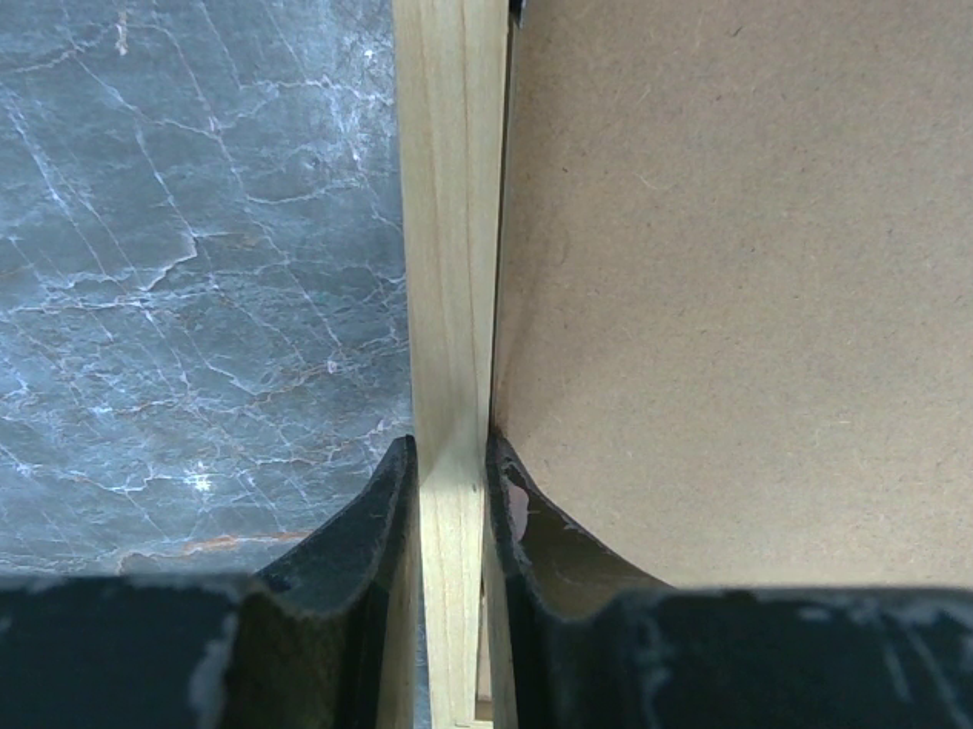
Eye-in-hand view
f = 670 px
Where does the brown board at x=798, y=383 sit, left or right, with respect to the gripper? Answer in JSON. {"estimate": "right"}
If we only count the gripper's forward direction, how far is the wooden strip at x=463, y=46 from the fingertips, in centimetres? Answer in JSON. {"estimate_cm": 1.5}
Which direction and how far sideways to align the fingertips with the wooden strip at x=463, y=46, in centimetres? Answer in JSON. Count left as positive. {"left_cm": -0.2}
the depth at the brown board, in centimetres? Answer in JSON. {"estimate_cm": 13.1}
